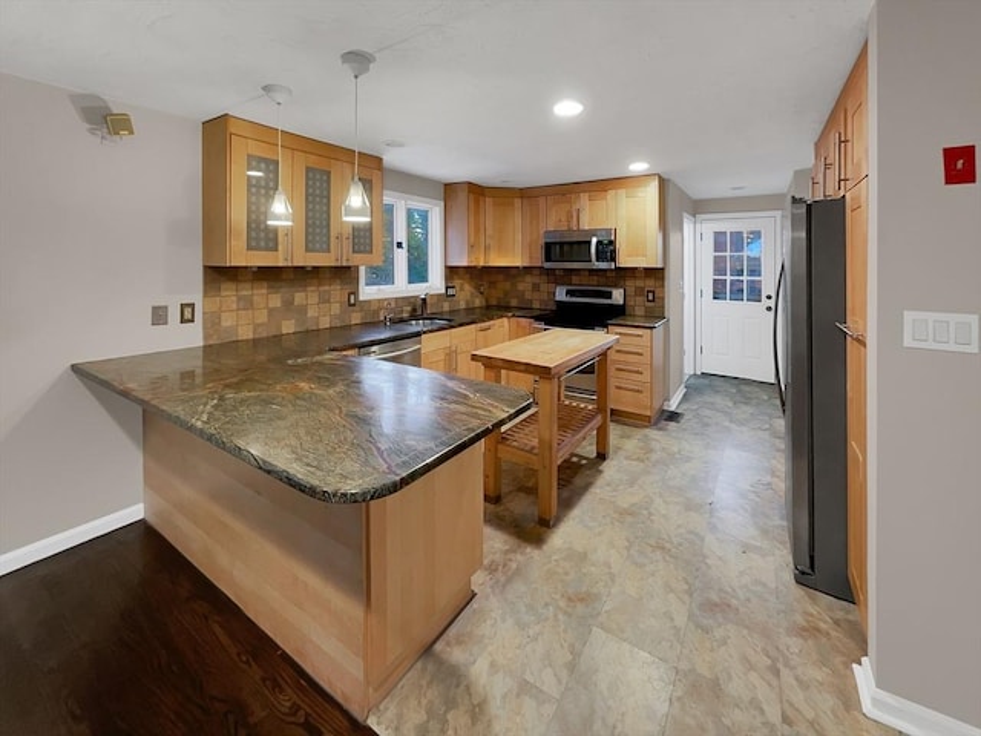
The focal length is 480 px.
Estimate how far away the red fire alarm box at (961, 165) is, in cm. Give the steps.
Opposite edges: (959, 145), (959, 185)
Real size ~ 10.6 cm
Apparent size = 185 - 145 = 40 px
Distance from the camera = focal length * real size / apparent size = 480 * 10.6 / 40 = 127.2 cm
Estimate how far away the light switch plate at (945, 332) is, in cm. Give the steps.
Opposite edges: (902, 329), (978, 334)
Real size ~ 21.1 cm
Apparent size = sqrt((978 - 902)**2 + (334 - 329)**2) = 76 px
Distance from the camera = focal length * real size / apparent size = 480 * 21.1 / 76 = 133.3 cm
